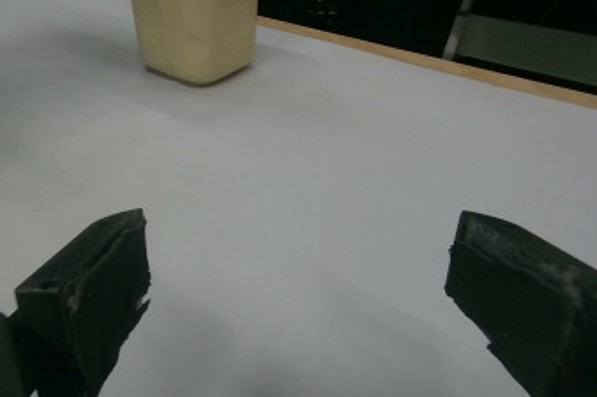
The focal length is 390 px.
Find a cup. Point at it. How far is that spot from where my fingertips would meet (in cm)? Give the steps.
Where the fingertips would meet: at (289, 233), depth ~ 11.2 cm
Cup: at (195, 34), depth ~ 28.7 cm
Ahead = object depth - fingertip depth = 28.7 - 11.2 = 17.5 cm
Right of the fingertips ~ -5.7 cm
Down from the fingertips ~ -13.9 cm
Total distance = sqrt(ahead**2 + right**2 + down**2) = sqrt(17.5**2 + (-5.7)**2 + (-13.9)**2) = 23.1 cm
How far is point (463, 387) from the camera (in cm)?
14.1
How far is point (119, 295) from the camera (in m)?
0.08
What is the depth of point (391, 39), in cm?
161.9
